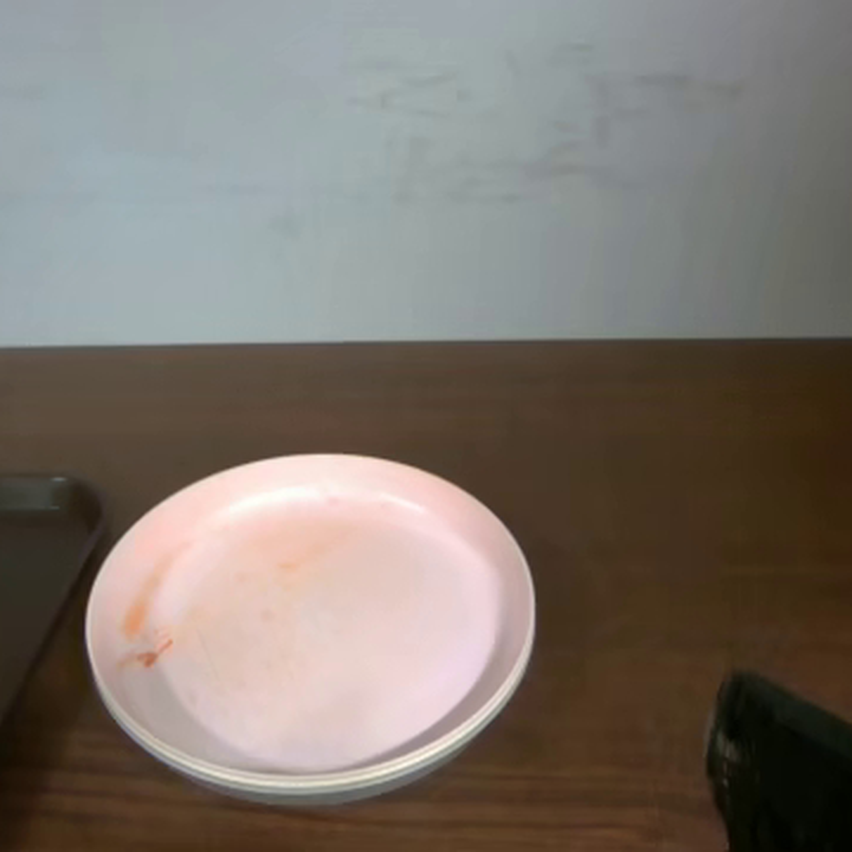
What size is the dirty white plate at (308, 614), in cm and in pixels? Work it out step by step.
Actual size ≈ 18.3 cm
Edges: (86, 628), (533, 628)
Apparent size = 533 − 86 = 447 px
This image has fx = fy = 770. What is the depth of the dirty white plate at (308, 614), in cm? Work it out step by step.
Distance from the camera = focal length × actual size / apparent size = 770 × 18.3 / 447 = 31.5 cm
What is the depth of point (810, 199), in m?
0.548
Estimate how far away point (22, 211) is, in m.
0.590
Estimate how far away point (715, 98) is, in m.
0.520
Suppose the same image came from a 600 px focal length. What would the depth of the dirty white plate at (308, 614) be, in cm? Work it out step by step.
Distance from the camera = focal length × actual size / apparent size = 600 × 18.3 / 447 = 24.6 cm
